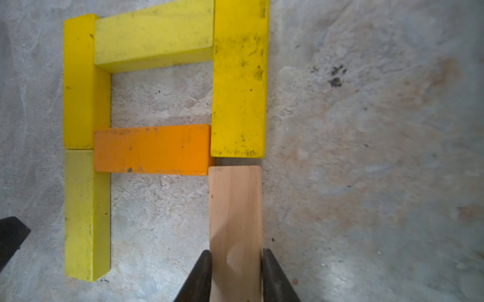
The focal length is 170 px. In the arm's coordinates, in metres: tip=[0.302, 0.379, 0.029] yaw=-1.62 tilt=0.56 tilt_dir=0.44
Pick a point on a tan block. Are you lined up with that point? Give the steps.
Tan block: at (235, 204)
Going straight down, the gripper lands at: (235, 256)
Error right in the picture ≈ 0.001 m
Error up in the picture ≈ 0.028 m
Picture right, in the arm's axes = (cos(yaw), sin(yaw)) = (cos(-1.62), sin(-1.62)) = (-0.049, -0.999)
Picture up, in the arm's axes = (-sin(yaw), cos(yaw)) = (0.999, -0.049)
Move = error right × picture right + error up × picture up = 0.001 × (-0.049, -0.999) + 0.028 × (0.999, -0.049) = (0.028, -0.002) m
New position = tip + move = (0.302, 0.379) + (0.028, -0.002) = (0.330, 0.377) m
Distance to move = √(0.028² + (-0.002)²) = 0.028 m
Lined up (within 0.02 m)? 0.028 ≥ 0.02, so no
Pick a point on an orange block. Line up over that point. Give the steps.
Orange block: at (151, 148)
Going straight down, the gripper lands at: (235, 256)
Error right in the picture ≈ -0.055 m
Error up in the picture ≈ 0.057 m
Picture right, in the arm's axes = (cos(yaw), sin(yaw)) = (cos(-1.62), sin(-1.62)) = (-0.049, -0.999)
Picture up, in the arm's axes = (-sin(yaw), cos(yaw)) = (0.999, -0.049)
Move = error right × picture right + error up × picture up = -0.055 × (-0.049, -0.999) + 0.057 × (0.999, -0.049) = (0.060, 0.052) m
New position = tip + move = (0.302, 0.379) + (0.060, 0.052) = (0.362, 0.431) m
Distance to move = √(0.060² + 0.052²) = 0.079 m
Lined up already (within 0.02 m)? 0.079 ≥ 0.02, so no
